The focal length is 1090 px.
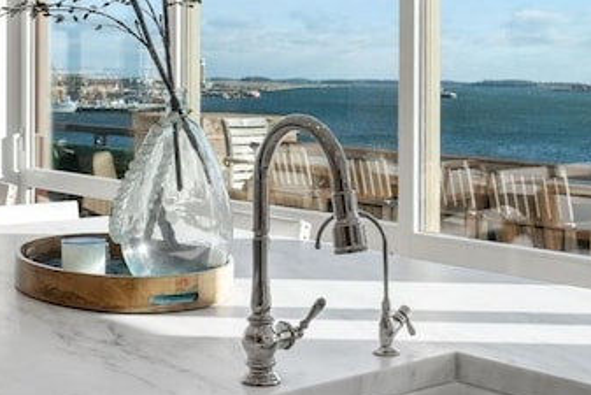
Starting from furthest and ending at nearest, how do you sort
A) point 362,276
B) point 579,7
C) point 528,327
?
1. point 579,7
2. point 362,276
3. point 528,327

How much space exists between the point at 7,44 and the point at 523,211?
14.2 feet

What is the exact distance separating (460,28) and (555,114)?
60 centimetres

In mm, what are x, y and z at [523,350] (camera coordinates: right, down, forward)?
(364, 243, 1753)

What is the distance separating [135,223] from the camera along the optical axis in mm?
2085

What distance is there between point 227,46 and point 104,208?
1.62m

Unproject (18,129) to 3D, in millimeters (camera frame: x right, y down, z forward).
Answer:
(-1865, -462, 7393)

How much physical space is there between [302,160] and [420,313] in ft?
10.9

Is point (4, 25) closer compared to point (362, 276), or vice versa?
point (362, 276)

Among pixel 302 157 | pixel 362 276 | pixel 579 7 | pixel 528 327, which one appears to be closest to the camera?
pixel 528 327

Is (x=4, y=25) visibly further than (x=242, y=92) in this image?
Yes

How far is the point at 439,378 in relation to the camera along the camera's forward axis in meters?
1.72

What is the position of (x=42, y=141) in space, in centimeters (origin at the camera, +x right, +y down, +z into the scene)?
(-168, -37, 730)

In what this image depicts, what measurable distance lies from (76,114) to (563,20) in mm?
3761

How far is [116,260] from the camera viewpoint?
96.5 inches

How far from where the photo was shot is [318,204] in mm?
5283

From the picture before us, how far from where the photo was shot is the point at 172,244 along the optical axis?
83.0 inches

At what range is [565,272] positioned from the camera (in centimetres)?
405

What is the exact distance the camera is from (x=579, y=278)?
4.01 metres

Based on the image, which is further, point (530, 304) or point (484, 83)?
point (484, 83)

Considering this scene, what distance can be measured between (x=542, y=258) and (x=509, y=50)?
82 cm

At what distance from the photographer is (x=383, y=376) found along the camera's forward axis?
64.6 inches

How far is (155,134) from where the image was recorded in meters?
2.11
